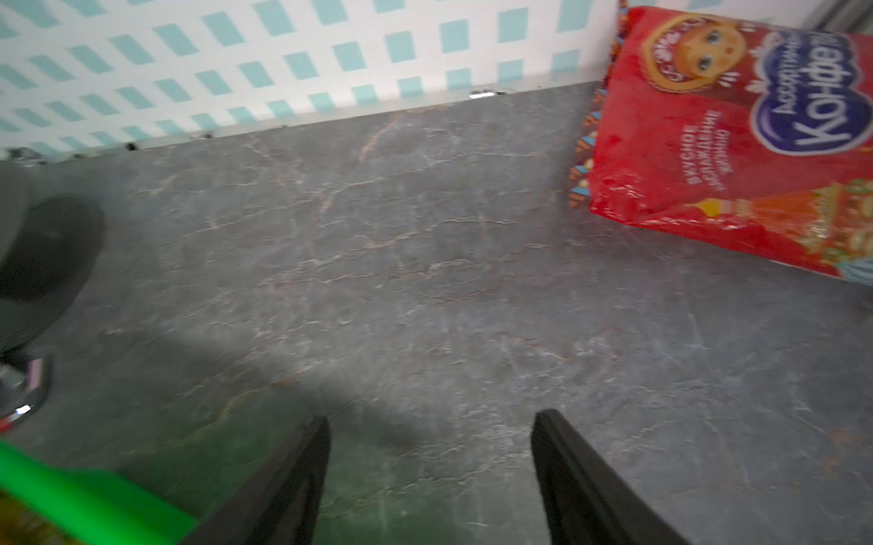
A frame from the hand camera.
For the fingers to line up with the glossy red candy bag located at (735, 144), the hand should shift 230 millimeters to the right.
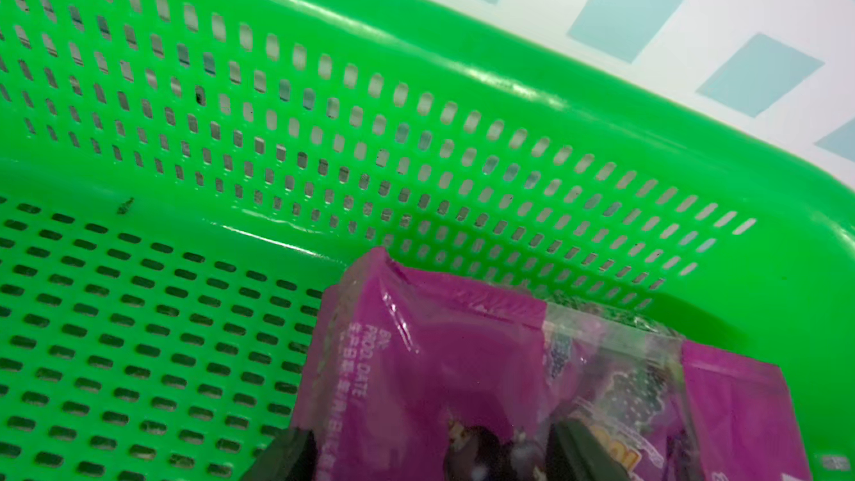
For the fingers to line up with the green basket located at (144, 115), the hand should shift 100 millimeters to the left.
